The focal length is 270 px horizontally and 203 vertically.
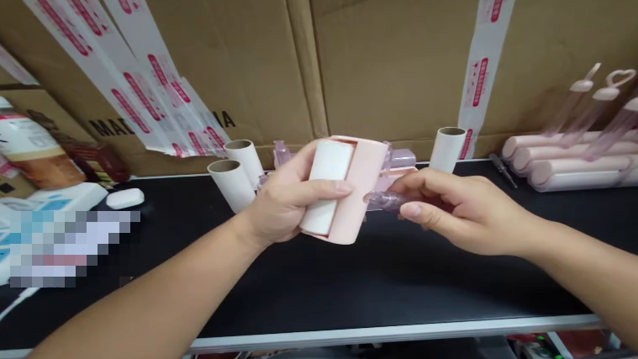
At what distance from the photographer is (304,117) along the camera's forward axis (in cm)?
47.6

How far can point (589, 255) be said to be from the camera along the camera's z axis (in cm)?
17.7

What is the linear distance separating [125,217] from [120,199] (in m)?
0.074

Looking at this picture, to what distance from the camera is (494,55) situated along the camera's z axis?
1.348 ft

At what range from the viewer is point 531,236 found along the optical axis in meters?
0.184

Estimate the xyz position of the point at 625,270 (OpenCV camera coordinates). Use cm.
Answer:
(23.8, 9.1, 16.9)

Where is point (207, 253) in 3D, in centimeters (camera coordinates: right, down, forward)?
(-9.4, 8.4, 22.4)

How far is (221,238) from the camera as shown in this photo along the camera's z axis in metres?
0.230

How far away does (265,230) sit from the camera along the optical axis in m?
0.219

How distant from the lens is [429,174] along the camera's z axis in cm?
21.0

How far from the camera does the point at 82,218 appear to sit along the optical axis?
39.3 centimetres

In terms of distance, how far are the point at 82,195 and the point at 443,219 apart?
549mm

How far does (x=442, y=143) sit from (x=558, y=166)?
6.72 inches

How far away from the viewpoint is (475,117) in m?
0.466

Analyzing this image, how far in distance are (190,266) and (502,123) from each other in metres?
0.541

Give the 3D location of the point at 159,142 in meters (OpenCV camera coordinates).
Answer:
(-0.268, -0.076, 0.514)
